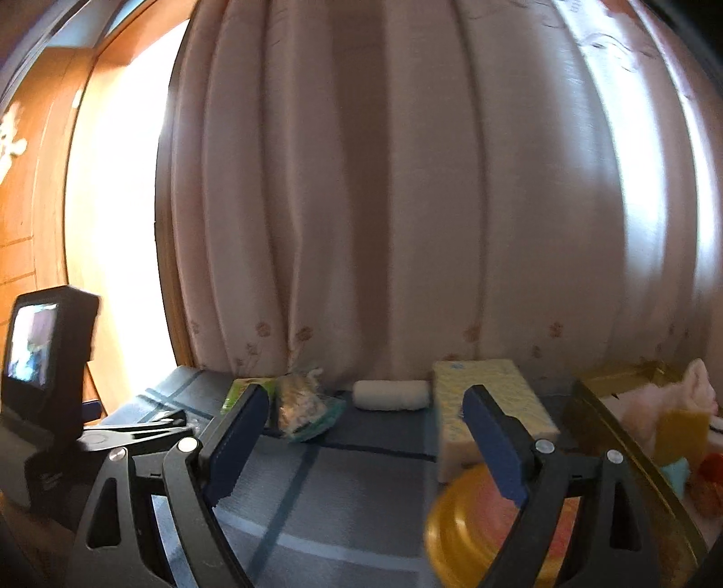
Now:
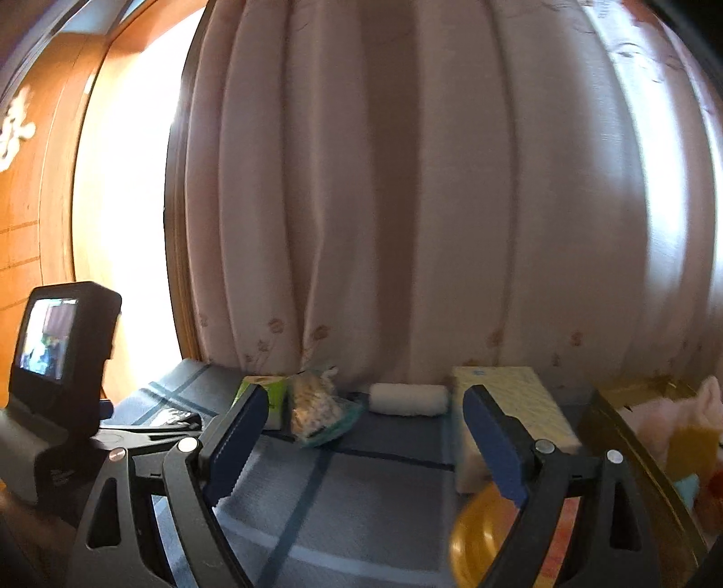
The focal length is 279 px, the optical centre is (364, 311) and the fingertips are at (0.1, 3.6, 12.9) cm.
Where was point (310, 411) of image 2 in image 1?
[295, 408]
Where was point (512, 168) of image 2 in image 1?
[480, 167]
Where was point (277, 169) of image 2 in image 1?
[257, 179]
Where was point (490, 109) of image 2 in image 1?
[457, 110]
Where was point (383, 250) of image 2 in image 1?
[359, 252]
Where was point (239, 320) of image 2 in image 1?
[229, 326]
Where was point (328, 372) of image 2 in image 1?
[314, 372]
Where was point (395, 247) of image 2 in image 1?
[370, 249]
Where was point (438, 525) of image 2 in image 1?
[420, 514]
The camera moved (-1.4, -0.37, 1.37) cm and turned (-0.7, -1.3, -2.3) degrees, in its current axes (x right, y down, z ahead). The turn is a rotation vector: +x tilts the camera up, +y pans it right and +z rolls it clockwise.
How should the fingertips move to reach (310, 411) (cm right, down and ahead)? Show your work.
Match in image 1: (295, 408)
Lens distortion: too large to triangulate
Depth by eye ≈ 23.4 cm
Right of the camera ≈ -4.8 cm
Down from the camera ≈ 9.0 cm
From the fingertips = (right, down, depth) - fingertips = (-4.8, 9.0, 23.4) - (0.1, 3.6, 12.9) = (-4.9, 5.4, 10.5) cm
If I closed now, would that point be between the fingertips? no
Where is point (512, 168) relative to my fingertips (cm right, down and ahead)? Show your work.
Match in image 1: (480, 167)
Lens distortion: too large to triangulate
Depth by eye ≈ 20.8 cm
Right of the camera ≈ 13.7 cm
Down from the camera ≈ -13.3 cm
From the fingertips = (right, down, depth) - fingertips = (13.7, -13.3, 20.8) - (0.1, 3.6, 12.9) = (13.6, -16.9, 7.9) cm
If I closed now, would that point be between the fingertips? no
